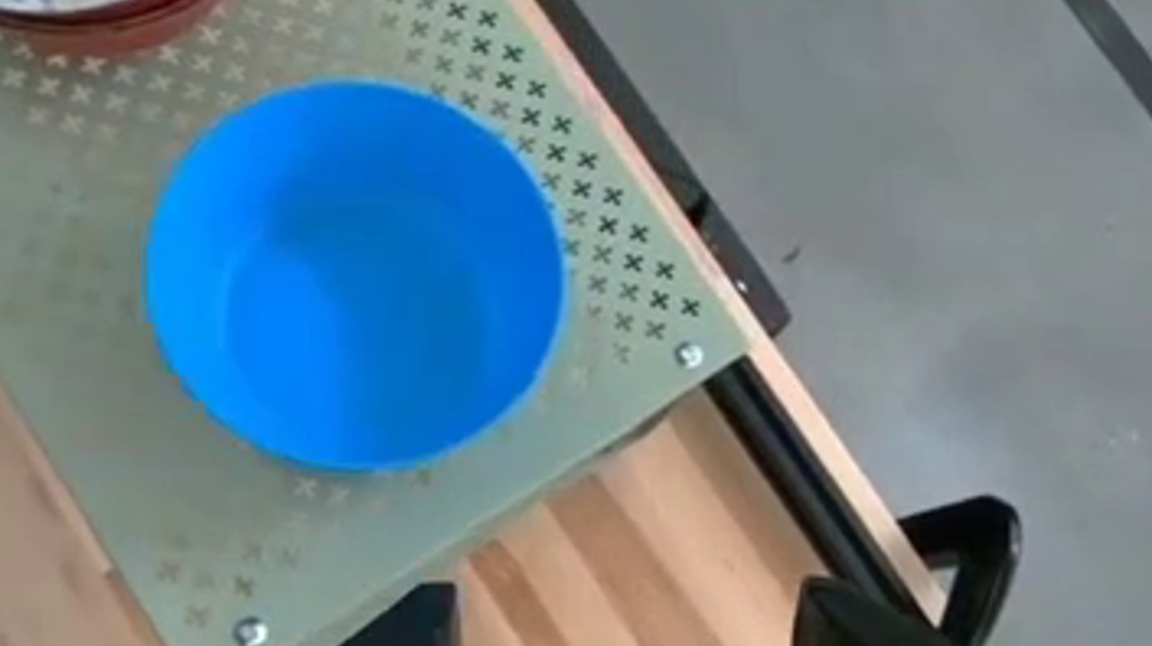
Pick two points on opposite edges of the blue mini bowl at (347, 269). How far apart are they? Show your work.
Physical span ≈ 12.2 cm
Opposite edges: (145, 277), (566, 277)
Span in pixels = 566 - 145 = 421 px
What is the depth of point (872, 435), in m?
1.480
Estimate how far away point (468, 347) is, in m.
0.351
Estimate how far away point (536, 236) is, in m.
0.324
